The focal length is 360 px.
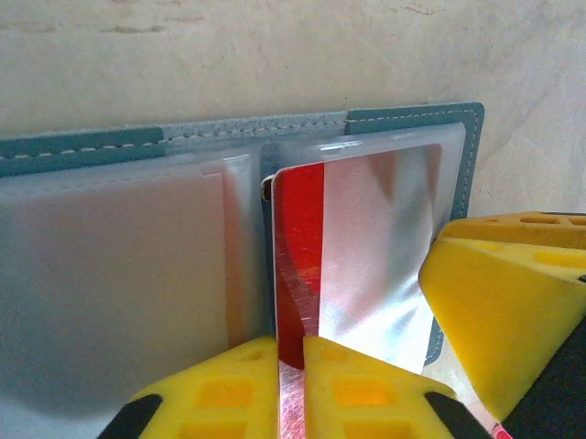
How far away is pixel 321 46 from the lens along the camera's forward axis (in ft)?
0.265

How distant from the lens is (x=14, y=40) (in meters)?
0.053

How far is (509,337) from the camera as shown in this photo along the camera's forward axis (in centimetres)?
7.4

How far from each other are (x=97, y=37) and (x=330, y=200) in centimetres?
5.8

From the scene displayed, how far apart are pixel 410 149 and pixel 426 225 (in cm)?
2.8

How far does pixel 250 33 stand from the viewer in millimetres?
71

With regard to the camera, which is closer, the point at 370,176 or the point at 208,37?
the point at 208,37

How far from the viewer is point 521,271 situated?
7.2cm

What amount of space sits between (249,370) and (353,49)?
7.6 centimetres

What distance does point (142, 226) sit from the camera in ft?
0.234

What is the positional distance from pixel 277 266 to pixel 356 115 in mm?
43

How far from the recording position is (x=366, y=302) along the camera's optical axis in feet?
0.357

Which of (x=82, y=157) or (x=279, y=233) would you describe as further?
(x=279, y=233)

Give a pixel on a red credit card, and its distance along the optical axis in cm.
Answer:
(301,246), 8.7 cm

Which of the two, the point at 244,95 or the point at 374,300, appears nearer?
the point at 244,95

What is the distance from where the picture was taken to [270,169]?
0.269 ft

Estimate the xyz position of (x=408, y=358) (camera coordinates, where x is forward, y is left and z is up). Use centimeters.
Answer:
(13.6, -4.6, -5.3)

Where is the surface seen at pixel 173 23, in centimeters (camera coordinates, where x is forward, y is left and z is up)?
(6.3, 2.0, 3.5)
